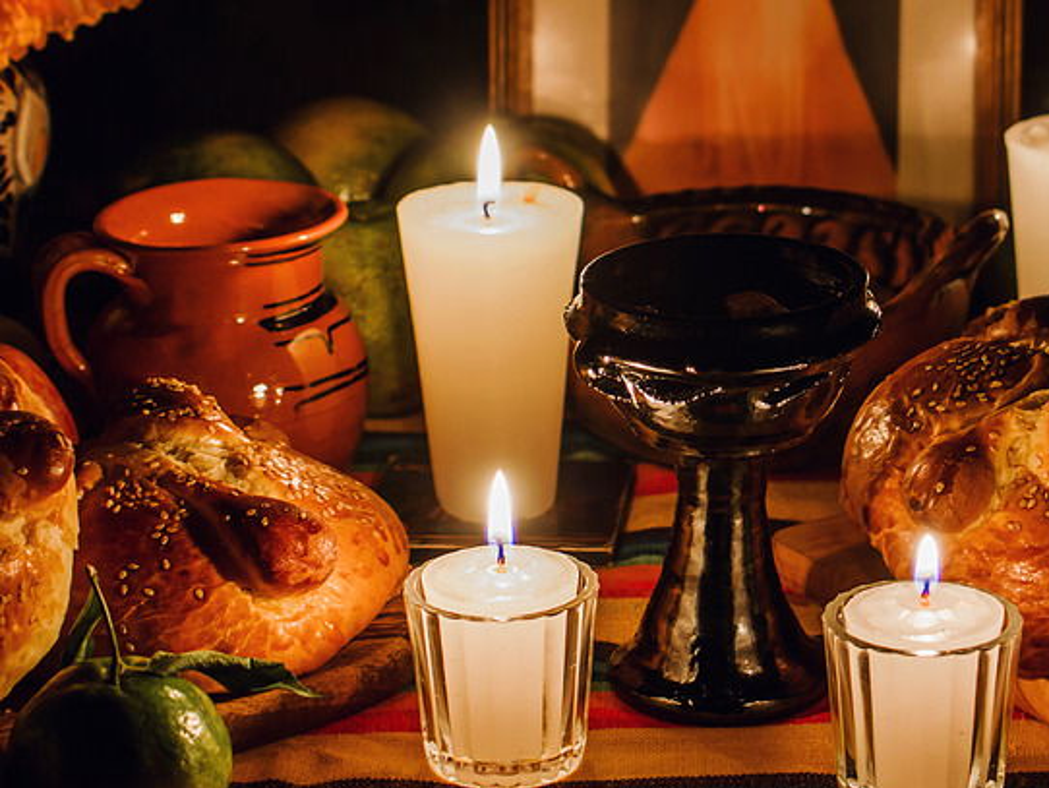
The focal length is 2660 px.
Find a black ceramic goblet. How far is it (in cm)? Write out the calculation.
Position in the image: (722, 432)
Endpoints: (719, 723), (722, 235)
Apparent span = sqrt((722 - 719)^2 + (723 - 235)^2) = 488 px
True span: about 16.3 cm
Depth = focal length * true span / apparent span = 2660 * 16.3 / 488 = 88.8 cm
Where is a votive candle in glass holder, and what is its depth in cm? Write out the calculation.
Position in the image: (502, 663)
Endpoints: (490, 519), (506, 787)
Apparent span = sqrt((506 - 490)^2 + (787 - 519)^2) = 268 px
True span: about 8.4 cm
Depth = focal length * true span / apparent span = 2660 * 8.4 / 268 = 83.4 cm
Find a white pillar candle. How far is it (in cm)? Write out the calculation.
Position in the image: (492, 328)
Endpoints: (480, 517), (488, 130)
Apparent span = sqrt((488 - 480)^2 + (517 - 130)^2) = 387 px
True span: about 14.8 cm
Depth = focal length * true span / apparent span = 2660 * 14.8 / 387 = 101.7 cm
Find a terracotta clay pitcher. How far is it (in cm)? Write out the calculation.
Position in the image: (219, 306)
Endpoints: (60, 237), (366, 372)
Apparent span = sqrt((366 - 60)^2 + (372 - 237)^2) = 334 px
True span: about 12.6 cm
Depth = focal length * true span / apparent span = 2660 * 12.6 / 334 = 100.3 cm
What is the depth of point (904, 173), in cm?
122.7
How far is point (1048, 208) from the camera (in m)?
1.105
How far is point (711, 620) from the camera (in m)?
0.891
